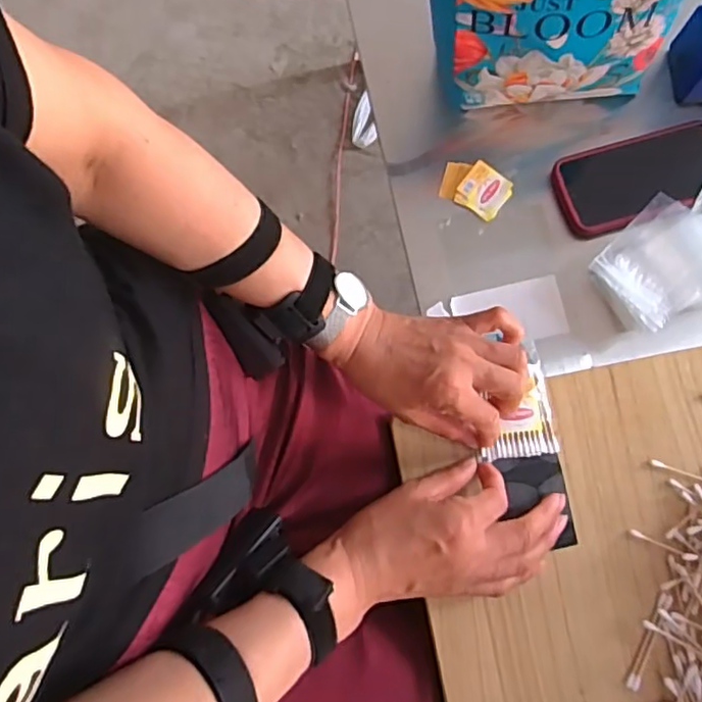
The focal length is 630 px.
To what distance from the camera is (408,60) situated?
663 millimetres

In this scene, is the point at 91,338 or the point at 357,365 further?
the point at 357,365

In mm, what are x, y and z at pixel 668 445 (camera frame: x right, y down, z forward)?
(262, 77, 511)

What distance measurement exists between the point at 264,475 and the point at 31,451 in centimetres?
27.6

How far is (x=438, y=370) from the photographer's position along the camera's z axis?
442mm

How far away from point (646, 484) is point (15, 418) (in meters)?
0.458

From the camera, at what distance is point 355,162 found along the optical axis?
118.5 centimetres

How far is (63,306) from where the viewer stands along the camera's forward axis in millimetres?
248

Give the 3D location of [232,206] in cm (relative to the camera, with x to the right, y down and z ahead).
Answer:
(-7.7, -9.4, 40.5)

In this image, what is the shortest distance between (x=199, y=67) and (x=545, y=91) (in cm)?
86.9

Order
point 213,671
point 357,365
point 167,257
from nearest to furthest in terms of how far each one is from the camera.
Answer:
1. point 213,671
2. point 167,257
3. point 357,365

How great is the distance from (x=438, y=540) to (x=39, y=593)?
0.250 m

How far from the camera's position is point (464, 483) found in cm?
49.0

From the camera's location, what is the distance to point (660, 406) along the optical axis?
51.9 centimetres

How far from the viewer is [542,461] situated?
51.5 cm

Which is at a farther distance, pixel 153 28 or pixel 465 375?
pixel 153 28

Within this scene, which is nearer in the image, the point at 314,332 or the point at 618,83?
the point at 314,332

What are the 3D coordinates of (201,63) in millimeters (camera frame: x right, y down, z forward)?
(-302, -583, 1243)

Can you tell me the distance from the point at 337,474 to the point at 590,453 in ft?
0.684

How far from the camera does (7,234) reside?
0.227 meters

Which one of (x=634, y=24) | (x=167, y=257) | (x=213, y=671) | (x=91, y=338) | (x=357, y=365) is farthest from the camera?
(x=634, y=24)

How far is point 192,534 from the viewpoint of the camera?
0.381 m

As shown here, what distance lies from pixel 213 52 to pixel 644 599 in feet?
3.966
